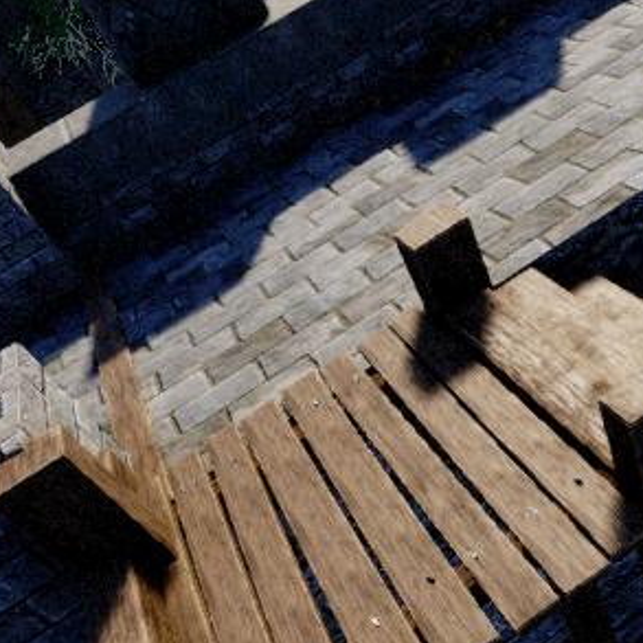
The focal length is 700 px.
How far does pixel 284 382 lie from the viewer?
4.35 meters

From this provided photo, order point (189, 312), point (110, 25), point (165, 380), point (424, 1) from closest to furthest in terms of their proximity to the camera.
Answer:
point (165, 380) < point (189, 312) < point (110, 25) < point (424, 1)

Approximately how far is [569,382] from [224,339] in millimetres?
2665

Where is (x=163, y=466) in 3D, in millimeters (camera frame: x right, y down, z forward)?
(-915, 879, 4202)

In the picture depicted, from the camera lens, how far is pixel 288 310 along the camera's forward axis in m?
4.96

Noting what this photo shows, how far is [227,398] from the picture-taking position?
14.6ft

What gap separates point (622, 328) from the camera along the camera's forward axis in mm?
3442

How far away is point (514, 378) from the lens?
128 inches

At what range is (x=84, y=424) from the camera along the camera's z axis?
3998 millimetres

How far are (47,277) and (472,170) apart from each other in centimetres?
376

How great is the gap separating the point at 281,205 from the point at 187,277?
102cm

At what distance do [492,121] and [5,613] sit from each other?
4772mm

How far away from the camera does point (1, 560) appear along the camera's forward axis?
324cm

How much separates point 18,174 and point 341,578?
16.1 ft

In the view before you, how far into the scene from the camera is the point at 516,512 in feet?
8.87

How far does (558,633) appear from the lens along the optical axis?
6.18m

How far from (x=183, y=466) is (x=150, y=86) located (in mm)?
4021

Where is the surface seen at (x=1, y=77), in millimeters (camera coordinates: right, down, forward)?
(-9770, -7346, 24146)

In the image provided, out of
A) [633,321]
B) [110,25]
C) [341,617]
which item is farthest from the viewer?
[110,25]

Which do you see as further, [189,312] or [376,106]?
[376,106]

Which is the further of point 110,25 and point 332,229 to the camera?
point 110,25

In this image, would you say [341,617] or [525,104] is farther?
[525,104]

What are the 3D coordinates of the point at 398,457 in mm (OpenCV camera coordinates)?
(369, 650, 3220)
